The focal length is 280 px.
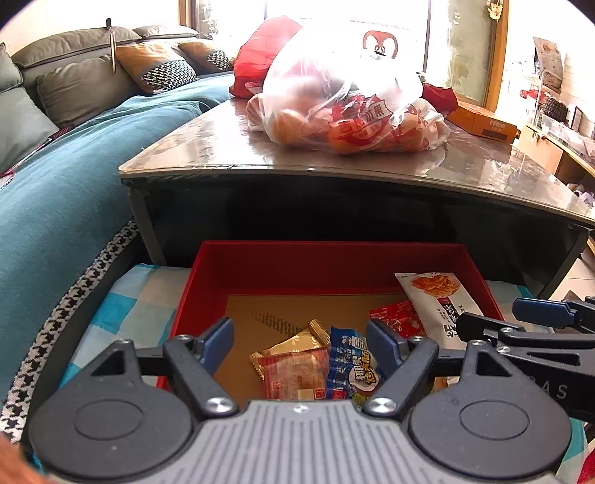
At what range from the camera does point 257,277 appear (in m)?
0.298

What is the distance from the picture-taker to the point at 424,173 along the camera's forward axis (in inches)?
9.40

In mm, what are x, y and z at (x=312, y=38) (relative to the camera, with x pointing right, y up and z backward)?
(12, 208, -201)

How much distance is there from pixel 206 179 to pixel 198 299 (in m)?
0.113

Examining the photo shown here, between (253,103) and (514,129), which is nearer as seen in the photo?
(253,103)

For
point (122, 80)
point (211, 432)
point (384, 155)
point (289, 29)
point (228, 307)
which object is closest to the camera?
point (211, 432)

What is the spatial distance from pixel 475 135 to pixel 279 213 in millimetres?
438

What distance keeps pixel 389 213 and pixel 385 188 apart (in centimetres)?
3.3

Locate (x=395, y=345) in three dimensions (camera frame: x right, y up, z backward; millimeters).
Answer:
(37, -34, -99)

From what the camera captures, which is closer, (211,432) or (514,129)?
(211,432)

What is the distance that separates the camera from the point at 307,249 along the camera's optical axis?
27.5cm

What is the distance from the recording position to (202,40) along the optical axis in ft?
4.110

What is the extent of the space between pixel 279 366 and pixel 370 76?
0.957ft

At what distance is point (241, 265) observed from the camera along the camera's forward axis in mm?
287

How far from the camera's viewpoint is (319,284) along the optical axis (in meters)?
0.305

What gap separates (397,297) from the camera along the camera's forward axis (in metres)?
0.306

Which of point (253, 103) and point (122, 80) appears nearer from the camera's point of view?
point (253, 103)

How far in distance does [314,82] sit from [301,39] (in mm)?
49

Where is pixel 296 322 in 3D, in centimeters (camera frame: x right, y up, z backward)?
(-0.3, -6.7, -28.2)

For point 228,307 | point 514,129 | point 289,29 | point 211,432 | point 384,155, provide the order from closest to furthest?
point 211,432 → point 384,155 → point 228,307 → point 514,129 → point 289,29

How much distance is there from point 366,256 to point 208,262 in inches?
6.39

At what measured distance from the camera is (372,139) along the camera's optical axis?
0.780 feet

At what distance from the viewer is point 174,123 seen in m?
0.453
